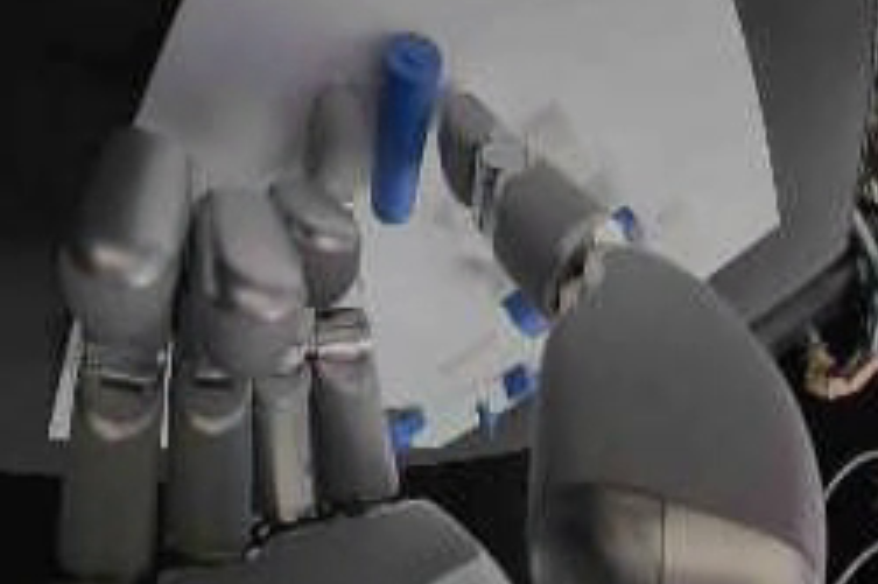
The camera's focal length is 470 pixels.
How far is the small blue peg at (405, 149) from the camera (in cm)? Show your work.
Physical size ~ 5.1 cm
Endpoints: (402, 222), (412, 33)
Size in pixels = sqrt((412 - 402)**2 + (222 - 33)**2) = 189 px
Distance = focal length * physical size / size in pixels = 470 * 5.1 / 189 = 12.7 cm
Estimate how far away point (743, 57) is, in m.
0.144
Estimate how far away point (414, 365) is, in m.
0.279
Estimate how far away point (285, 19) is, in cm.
10.6
